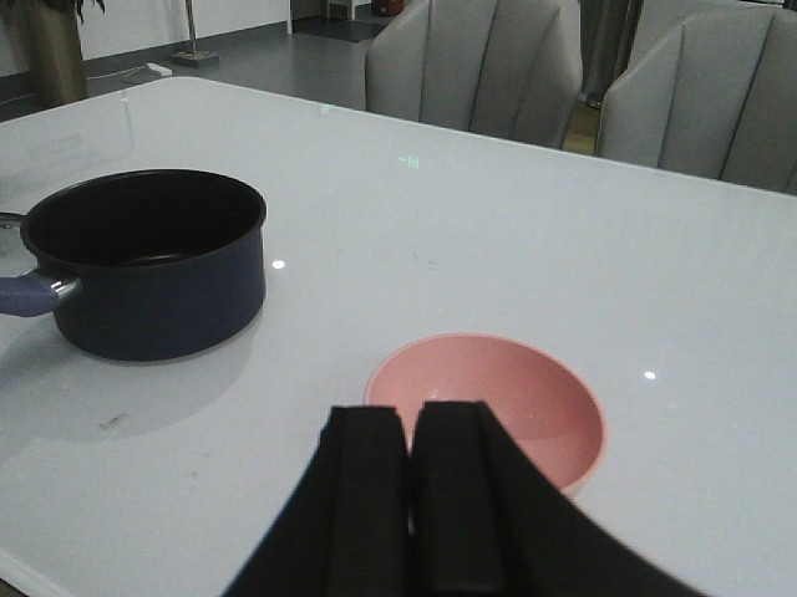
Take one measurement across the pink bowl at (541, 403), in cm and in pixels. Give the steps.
Actual span ≈ 13.1 cm
Edge pixels: (380, 365), (603, 438)
Span in the image = √((603 − 380)² + (438 − 365)²) = 235 px
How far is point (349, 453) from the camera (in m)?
0.094
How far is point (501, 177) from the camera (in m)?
0.795
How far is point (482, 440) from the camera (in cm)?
9.7
